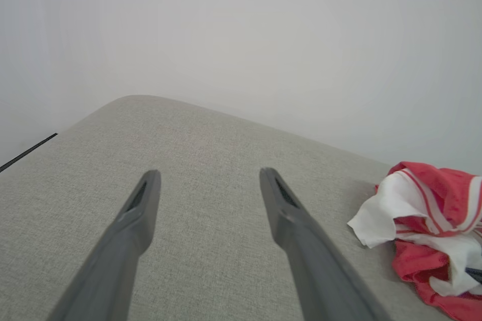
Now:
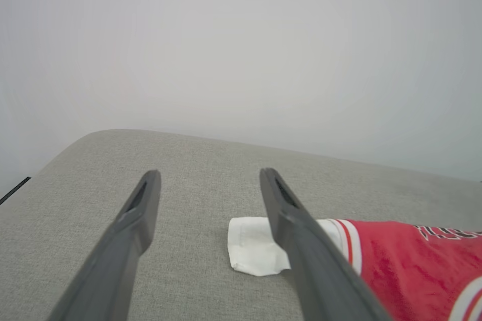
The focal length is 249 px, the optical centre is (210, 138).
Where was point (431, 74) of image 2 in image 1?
[458, 89]
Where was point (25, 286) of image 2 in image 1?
[79, 199]
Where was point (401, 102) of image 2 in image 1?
[424, 112]
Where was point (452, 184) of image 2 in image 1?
hidden
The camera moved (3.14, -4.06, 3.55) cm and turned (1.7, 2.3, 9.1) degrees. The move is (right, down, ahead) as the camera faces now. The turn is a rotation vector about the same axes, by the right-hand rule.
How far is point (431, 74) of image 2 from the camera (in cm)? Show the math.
In image 1: (458, 89)
Lens distortion: too large to triangulate
Estimated depth ≈ 53.9 cm
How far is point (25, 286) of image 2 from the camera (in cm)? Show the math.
In image 1: (79, 199)
Lens distortion: too large to triangulate
Estimated depth ≈ 21.8 cm
